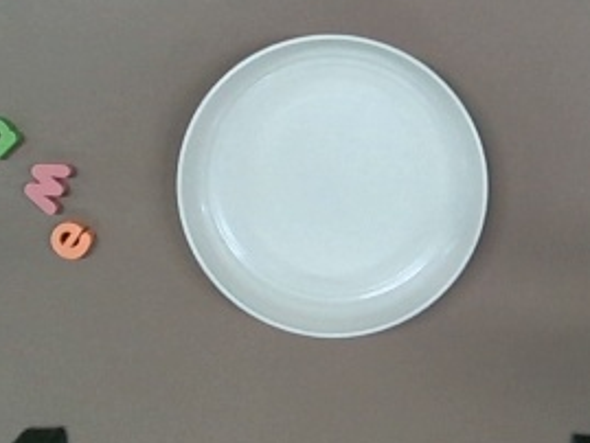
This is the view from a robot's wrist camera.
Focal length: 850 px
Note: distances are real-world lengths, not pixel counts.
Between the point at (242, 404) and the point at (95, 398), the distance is 104 mm.
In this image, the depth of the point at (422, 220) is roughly 563 mm.
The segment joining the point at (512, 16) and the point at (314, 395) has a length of 294 mm.
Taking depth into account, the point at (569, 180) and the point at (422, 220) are 102 mm apart.
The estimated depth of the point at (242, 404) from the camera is 617 mm.
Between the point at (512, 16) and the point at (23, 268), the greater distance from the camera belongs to the point at (23, 268).
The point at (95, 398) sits 628 mm from the camera.
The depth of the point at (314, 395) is 610 mm.
